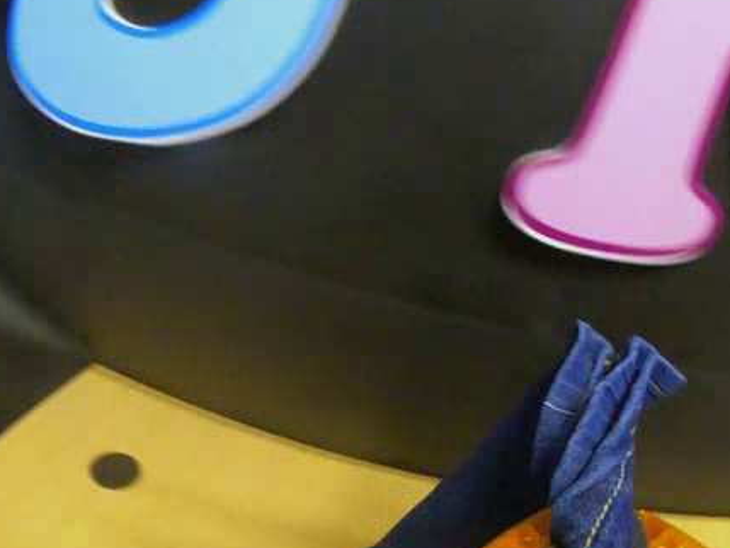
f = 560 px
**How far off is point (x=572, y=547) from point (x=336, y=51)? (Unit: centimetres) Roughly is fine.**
I'd say 27 cm.

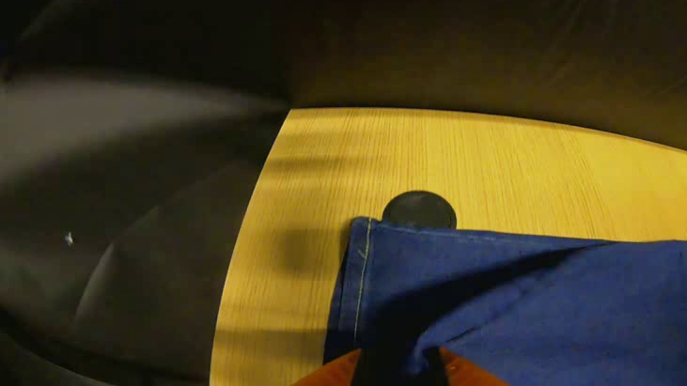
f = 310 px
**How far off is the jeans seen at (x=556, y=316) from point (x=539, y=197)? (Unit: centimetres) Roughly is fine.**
I'd say 13 cm.

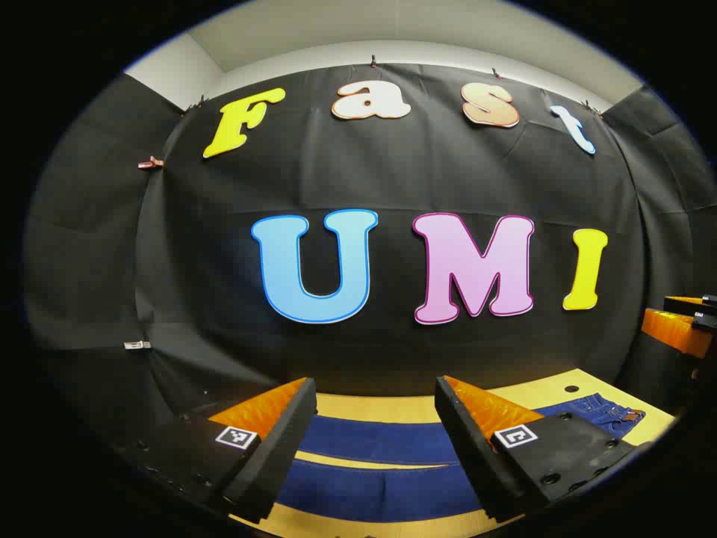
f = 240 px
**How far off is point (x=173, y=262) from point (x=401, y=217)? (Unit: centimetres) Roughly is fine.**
I'd say 72 cm.

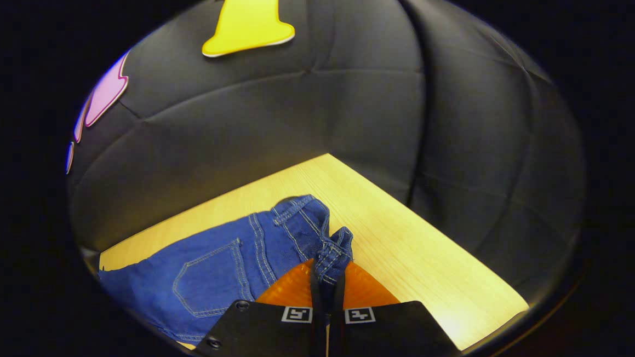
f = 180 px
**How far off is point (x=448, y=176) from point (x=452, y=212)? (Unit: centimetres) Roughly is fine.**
I'd say 12 cm.

